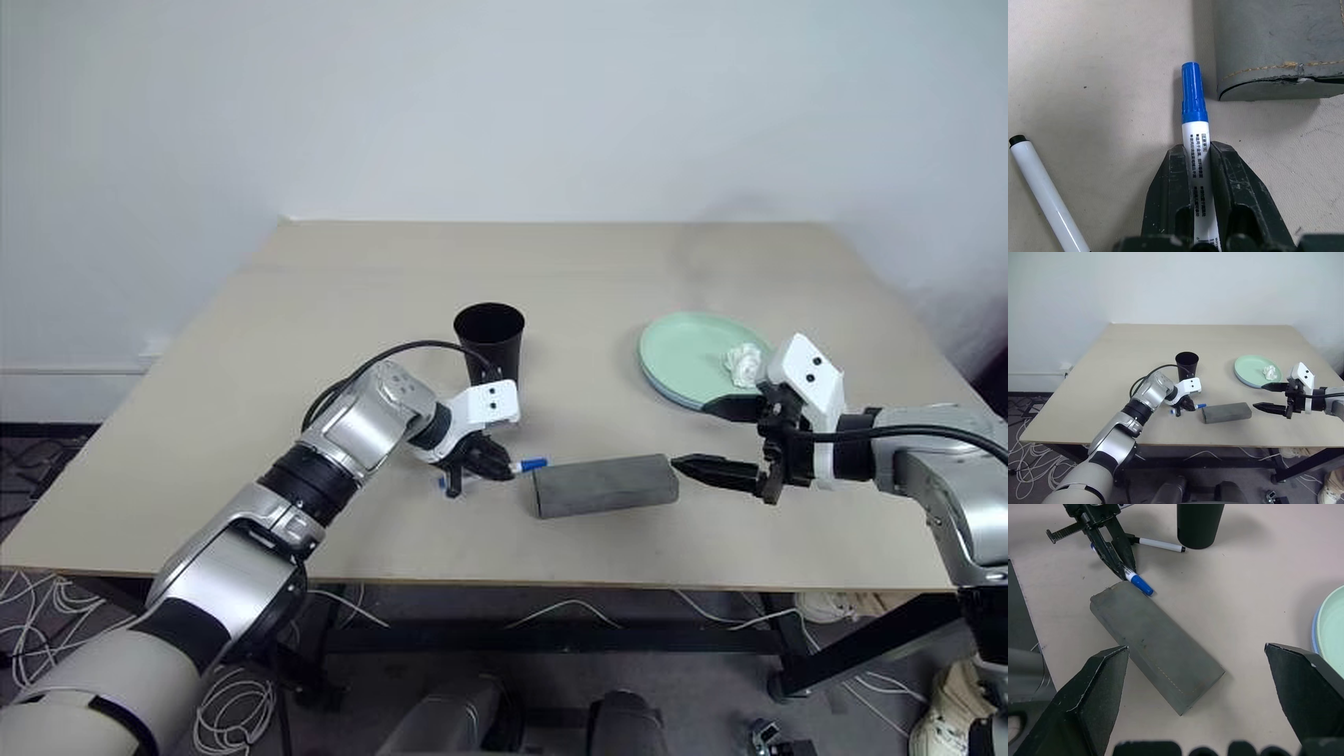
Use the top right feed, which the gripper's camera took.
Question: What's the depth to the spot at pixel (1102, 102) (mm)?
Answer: Roughly 107 mm.

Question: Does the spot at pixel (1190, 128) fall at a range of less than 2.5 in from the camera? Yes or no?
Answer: No

